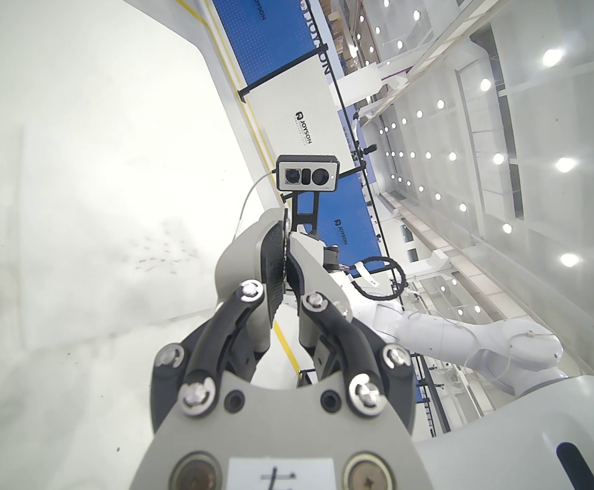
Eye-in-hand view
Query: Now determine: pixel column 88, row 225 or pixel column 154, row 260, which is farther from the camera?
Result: Pixel column 154, row 260.
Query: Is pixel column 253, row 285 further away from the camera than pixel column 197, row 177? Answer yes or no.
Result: No.
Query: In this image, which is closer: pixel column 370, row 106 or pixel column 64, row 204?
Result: Pixel column 64, row 204.
